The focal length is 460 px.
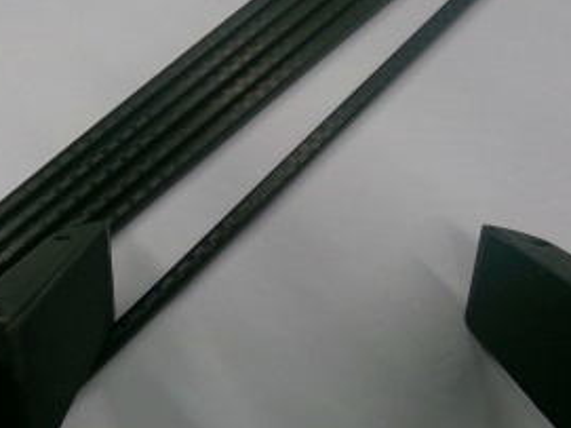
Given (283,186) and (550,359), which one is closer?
(550,359)

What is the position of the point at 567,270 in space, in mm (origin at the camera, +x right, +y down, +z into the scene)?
(43, 9, 73)

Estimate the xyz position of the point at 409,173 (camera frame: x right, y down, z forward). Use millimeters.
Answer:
(32, -10, 121)

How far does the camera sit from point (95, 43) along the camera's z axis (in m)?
0.131

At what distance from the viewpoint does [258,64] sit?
0.421ft

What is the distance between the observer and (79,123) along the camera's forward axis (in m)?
0.120

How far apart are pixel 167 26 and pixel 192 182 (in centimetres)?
5.4

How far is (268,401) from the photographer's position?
3.79 inches

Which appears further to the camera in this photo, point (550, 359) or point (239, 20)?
point (239, 20)

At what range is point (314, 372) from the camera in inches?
3.92

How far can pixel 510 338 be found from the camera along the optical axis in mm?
81

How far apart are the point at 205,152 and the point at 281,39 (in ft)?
0.141

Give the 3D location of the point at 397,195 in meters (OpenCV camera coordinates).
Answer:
(0.028, -0.005, 0.118)

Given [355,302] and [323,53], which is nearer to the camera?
[355,302]

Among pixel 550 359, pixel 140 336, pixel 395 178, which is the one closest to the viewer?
pixel 550 359

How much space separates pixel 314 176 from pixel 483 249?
0.149 feet

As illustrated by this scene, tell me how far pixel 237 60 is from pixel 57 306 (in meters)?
0.087

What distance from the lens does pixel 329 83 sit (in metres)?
0.131

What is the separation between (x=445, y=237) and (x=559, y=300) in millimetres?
44

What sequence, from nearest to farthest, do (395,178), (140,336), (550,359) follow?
(550,359), (140,336), (395,178)

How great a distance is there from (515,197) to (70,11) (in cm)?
13.8

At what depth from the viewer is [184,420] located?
0.093 metres

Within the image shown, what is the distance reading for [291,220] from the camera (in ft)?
0.372
